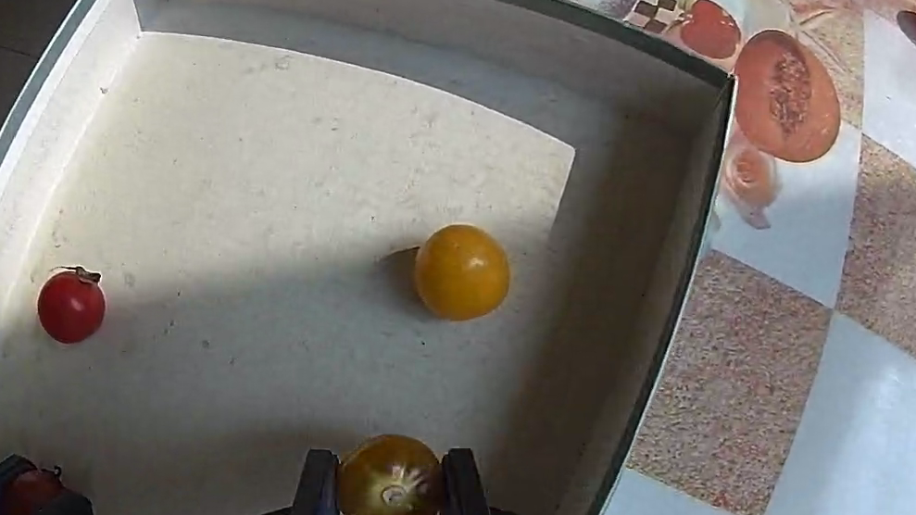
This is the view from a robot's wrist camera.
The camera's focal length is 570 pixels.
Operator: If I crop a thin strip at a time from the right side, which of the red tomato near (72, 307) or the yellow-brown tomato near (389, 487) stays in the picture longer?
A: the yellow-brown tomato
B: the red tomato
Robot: B
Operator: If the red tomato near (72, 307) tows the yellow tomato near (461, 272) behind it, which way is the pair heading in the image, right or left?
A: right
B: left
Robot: B
